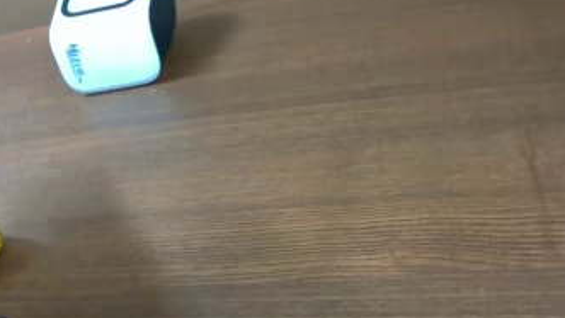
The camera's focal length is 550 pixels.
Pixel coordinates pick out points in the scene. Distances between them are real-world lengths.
the point at [41, 179] to the point at [319, 145] straight line = 0.203 m
depth reading for the point at [445, 155] = 0.322 m
depth of the point at [354, 162] = 0.336 m
the point at [324, 26] minus the point at [319, 145] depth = 0.122 m
depth to the point at [75, 211] = 0.360 m
the point at [533, 201] range from camera = 0.282 m
the point at [354, 162]–the point at [533, 201] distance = 0.103 m
